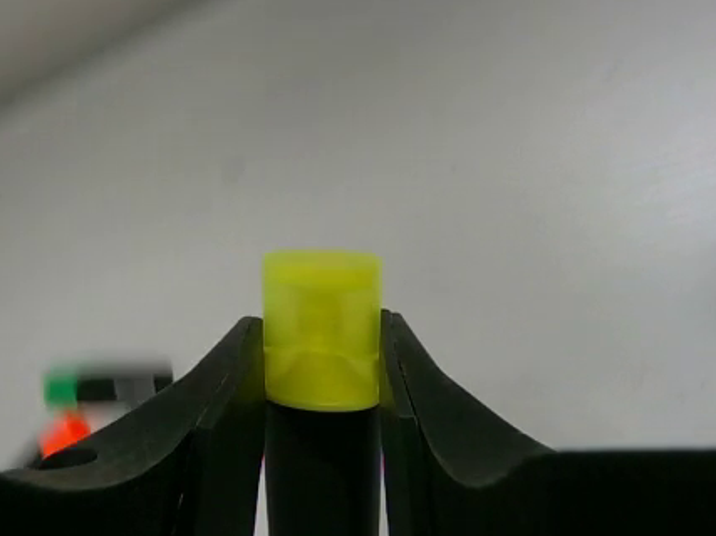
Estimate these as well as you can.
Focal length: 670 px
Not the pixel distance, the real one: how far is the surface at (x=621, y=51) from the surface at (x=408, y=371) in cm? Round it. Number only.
27
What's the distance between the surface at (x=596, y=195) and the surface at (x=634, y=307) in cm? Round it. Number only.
6
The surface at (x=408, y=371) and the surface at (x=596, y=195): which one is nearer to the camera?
surface at (x=408, y=371)
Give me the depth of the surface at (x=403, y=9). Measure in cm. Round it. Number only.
37
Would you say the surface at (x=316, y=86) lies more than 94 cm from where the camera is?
no
